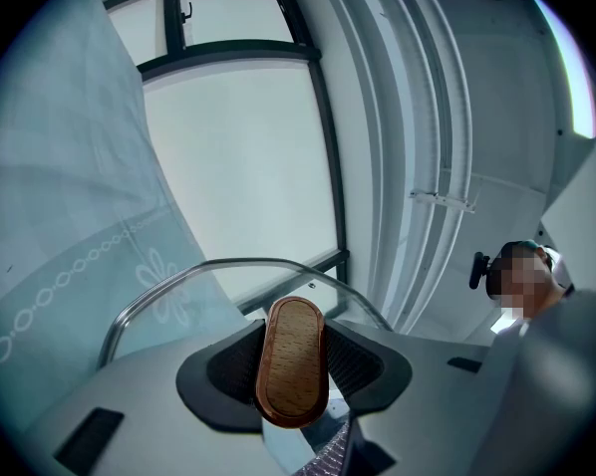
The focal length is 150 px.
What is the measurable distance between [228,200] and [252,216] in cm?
18.3

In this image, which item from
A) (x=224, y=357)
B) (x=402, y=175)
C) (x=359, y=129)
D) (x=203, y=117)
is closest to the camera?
(x=224, y=357)

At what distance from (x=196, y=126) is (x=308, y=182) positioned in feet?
2.61

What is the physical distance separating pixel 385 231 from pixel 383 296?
31.71 inches

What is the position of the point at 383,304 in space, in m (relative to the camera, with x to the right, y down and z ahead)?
(1.003, 0.766, 1.543)

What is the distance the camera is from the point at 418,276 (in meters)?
1.07

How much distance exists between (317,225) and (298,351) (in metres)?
1.19

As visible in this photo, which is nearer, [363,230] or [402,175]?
[402,175]

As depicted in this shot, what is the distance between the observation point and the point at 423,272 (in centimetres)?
101.4

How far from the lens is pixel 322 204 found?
1202 millimetres

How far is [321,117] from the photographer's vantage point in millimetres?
939

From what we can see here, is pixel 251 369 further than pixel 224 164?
No

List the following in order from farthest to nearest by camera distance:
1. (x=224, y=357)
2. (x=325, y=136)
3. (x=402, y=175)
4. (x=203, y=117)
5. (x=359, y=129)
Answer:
(x=325, y=136)
(x=402, y=175)
(x=359, y=129)
(x=203, y=117)
(x=224, y=357)

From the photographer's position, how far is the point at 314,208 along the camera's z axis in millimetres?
1177

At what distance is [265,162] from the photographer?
0.89m

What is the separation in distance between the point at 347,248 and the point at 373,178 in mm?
710

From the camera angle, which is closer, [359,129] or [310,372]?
[310,372]

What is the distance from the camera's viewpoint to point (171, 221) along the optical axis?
374 mm

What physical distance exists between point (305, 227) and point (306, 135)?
0.68 metres

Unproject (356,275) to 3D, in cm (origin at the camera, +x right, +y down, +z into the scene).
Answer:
(59.0, 37.4, 144.2)

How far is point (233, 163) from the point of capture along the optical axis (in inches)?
31.36

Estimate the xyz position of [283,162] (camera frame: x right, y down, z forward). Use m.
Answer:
(-0.093, -0.498, 0.940)

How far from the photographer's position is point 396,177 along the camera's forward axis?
0.95 meters
